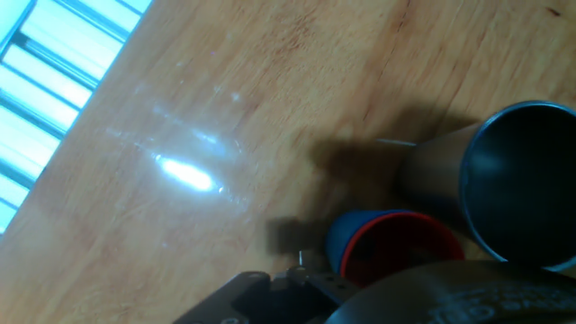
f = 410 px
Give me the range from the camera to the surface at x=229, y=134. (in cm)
33.1 centimeters

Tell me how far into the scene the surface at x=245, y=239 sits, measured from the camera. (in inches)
13.1 inches

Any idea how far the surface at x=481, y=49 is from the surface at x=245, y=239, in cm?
26.0 centimeters

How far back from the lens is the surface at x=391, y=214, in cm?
24.7 centimeters

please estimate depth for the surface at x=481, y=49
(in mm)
355 millimeters

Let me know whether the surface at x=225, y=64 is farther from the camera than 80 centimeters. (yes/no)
No

